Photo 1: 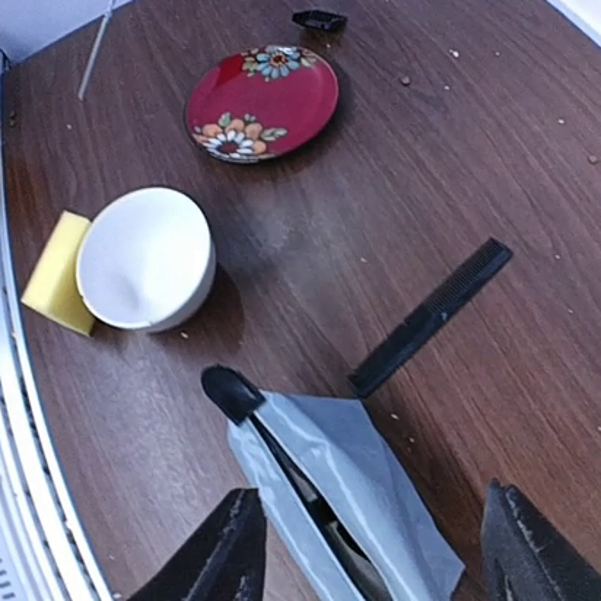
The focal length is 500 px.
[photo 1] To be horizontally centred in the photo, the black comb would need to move left.
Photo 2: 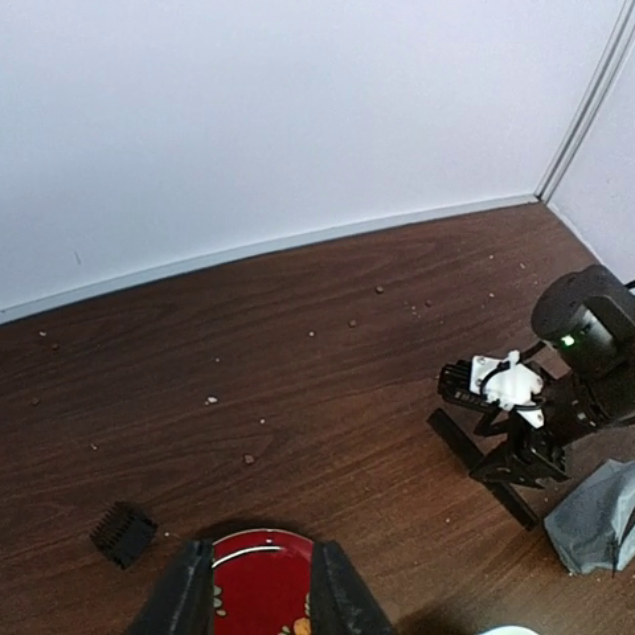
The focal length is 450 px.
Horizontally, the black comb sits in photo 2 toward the left.
